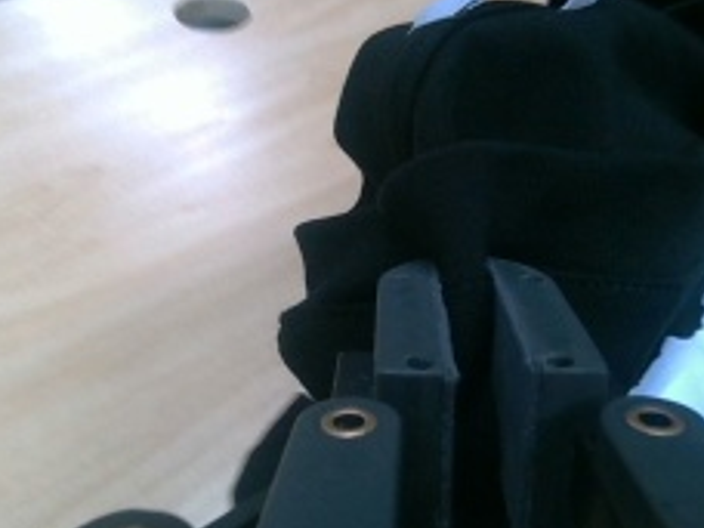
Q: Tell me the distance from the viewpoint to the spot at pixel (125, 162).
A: Roughly 34.8 centimetres
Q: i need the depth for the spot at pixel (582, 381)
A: Roughly 7.0 centimetres
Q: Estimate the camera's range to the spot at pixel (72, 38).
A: Roughly 42.1 centimetres
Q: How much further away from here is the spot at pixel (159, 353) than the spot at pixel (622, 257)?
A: Roughly 16.7 centimetres
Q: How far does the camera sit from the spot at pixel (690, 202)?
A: Roughly 10.7 centimetres
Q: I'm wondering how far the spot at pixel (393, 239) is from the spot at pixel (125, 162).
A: Roughly 27.0 centimetres
